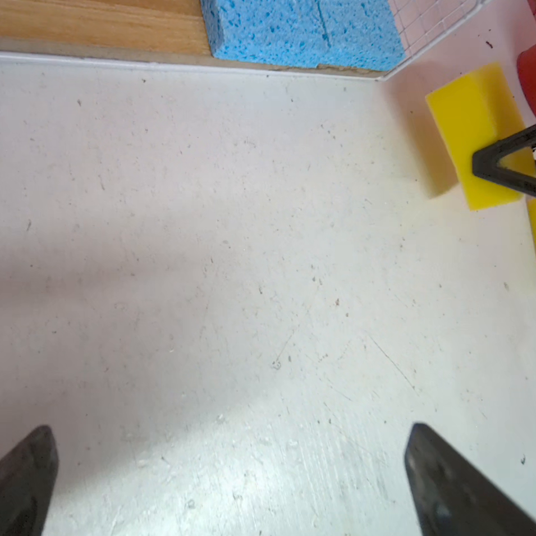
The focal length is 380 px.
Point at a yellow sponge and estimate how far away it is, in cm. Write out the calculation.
Position in the image: (472, 105)
Edge pixels: (449, 153), (523, 124)
Span in pixels = √((523 - 449)² + (153 - 124)²) = 79 px
True span ≈ 5.3 cm
Depth = focal length × true span / span in pixels = 380 × 5.3 / 79 = 25.5 cm
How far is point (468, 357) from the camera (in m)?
0.27
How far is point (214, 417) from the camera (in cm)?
16.9
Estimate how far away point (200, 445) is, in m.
0.16
